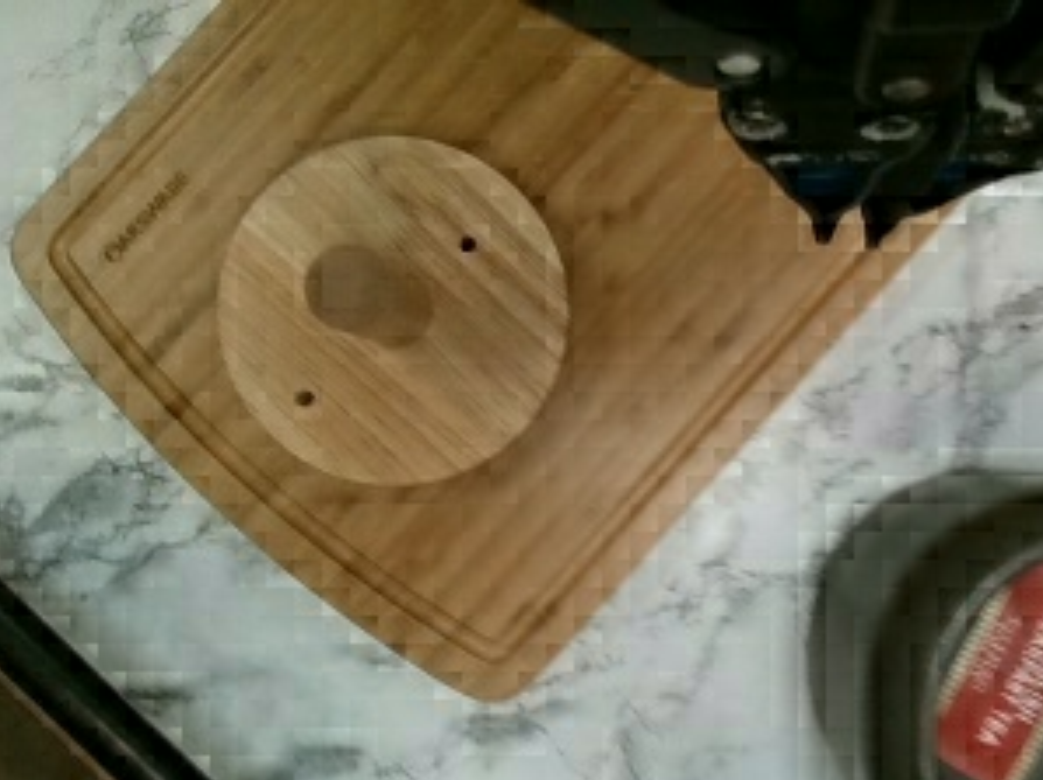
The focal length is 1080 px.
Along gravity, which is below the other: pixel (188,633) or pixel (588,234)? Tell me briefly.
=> It's pixel (188,633).
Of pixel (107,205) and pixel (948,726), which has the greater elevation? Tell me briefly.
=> It's pixel (948,726).
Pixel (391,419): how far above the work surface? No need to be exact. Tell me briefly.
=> It's 4 cm up.
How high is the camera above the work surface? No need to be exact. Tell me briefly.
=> It's 49 cm up.
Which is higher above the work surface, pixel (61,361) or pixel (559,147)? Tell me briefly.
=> It's pixel (559,147).
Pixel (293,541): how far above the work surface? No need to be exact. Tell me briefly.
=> It's 2 cm up.
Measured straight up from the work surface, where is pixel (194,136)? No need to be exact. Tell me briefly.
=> Its height is 2 cm.
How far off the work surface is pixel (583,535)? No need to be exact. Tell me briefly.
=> Its height is 2 cm.
